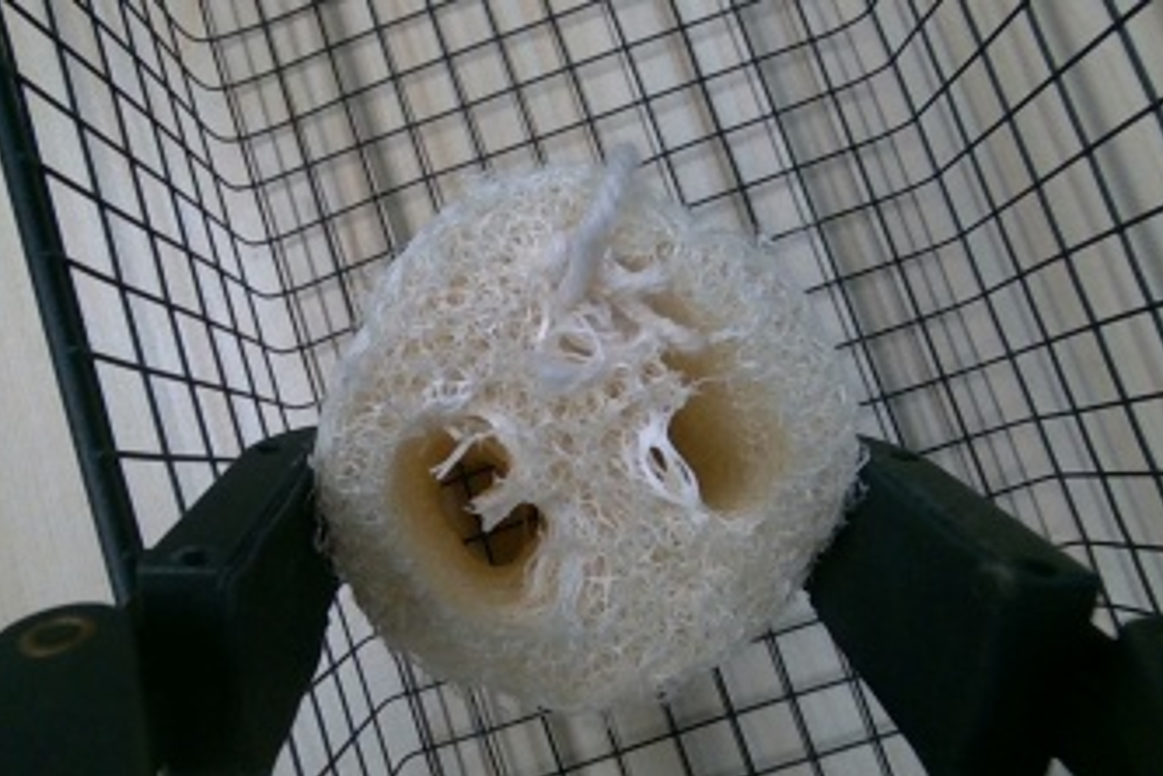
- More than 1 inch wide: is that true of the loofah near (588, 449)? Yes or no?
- yes
